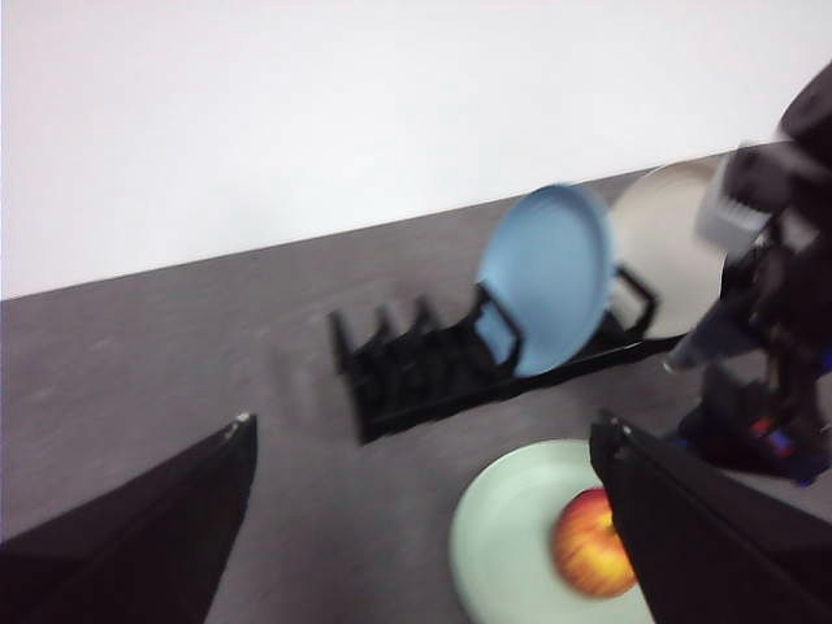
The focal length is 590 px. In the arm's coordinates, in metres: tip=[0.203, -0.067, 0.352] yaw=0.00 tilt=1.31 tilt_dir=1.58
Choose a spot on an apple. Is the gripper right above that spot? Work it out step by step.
Apple: at (596, 544)
Where the gripper would land: below the image
Error right in the image ≈ 0.115 m
Error up in the image ≈ 0.163 m
Image right, in the arm's axes = (cos(yaw), sin(yaw)) = (cos(0.00), sin(0.00)) = (1.000, 0.000)
Image up, in the arm's axes = (-sin(yaw), cos(yaw)) = (0.000, 1.000)
Move = error right · image right + error up · image up = 0.115 · (1.000, 0.000) + 0.163 · (0.000, 1.000) = (0.115, 0.163) m
Target = tip + move = (0.203, -0.067) + (0.115, 0.163) = (0.318, 0.096) m
Distance to move = √(0.115² + 0.163²) = 0.199 m
Lined up (within 0.02 m)? 0.199 ≥ 0.02, so no
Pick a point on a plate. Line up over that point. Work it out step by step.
Plate: at (506, 533)
Where the gripper would land: below the image
Error right in the image ≈ 0.055 m
Error up in the image ≈ 0.200 m
Image right, in the arm's axes = (cos(yaw), sin(yaw)) = (cos(0.00), sin(0.00)) = (1.000, 0.000)
Image up, in the arm's axes = (-sin(yaw), cos(yaw)) = (0.000, 1.000)
Move = error right · image right + error up · image up = 0.055 · (1.000, 0.000) + 0.200 · (0.000, 1.000) = (0.055, 0.200) m
Target = tip + move = (0.203, -0.067) + (0.055, 0.200) = (0.258, 0.133) m
Distance to move = √(0.055² + 0.200²) = 0.207 m
Already lined up (within 0.02 m)? 0.207 ≥ 0.02, so no
